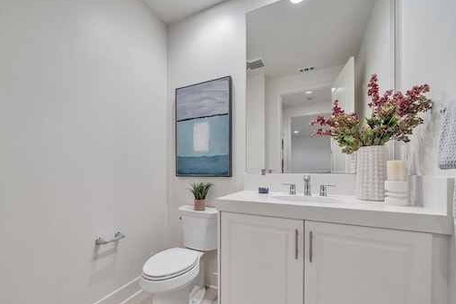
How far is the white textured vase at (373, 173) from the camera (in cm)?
105.2
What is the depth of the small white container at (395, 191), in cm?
90.1
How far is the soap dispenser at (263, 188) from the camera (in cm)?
153.7
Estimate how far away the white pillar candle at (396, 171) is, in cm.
93.2
